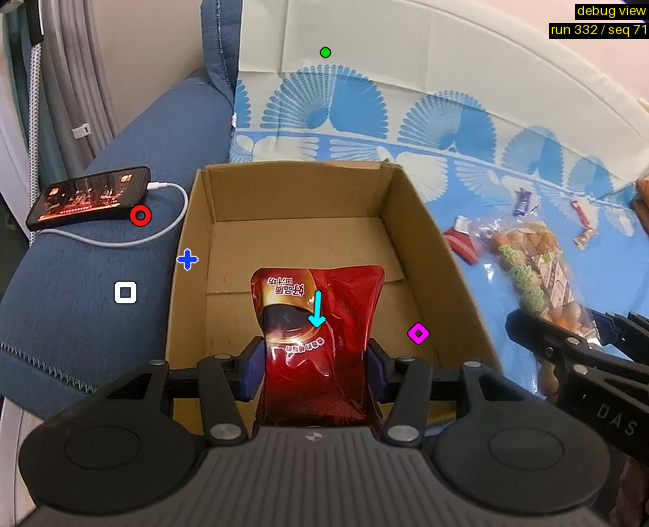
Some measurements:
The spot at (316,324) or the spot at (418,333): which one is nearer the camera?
In the depth comparison of the spot at (316,324) and the spot at (418,333), the closer one is the spot at (316,324).
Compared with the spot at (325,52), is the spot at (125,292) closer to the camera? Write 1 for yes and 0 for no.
1
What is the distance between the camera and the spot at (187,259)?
The spot at (187,259) sits 294mm from the camera.
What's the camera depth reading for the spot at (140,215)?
The spot at (140,215) has a depth from the camera of 280mm.
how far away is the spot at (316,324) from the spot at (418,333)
The spot at (418,333) and the spot at (316,324) sit about 249mm from each other.
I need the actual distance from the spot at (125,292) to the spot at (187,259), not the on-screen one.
The vector from the spot at (125,292) to the spot at (187,259) has a length of 75mm.
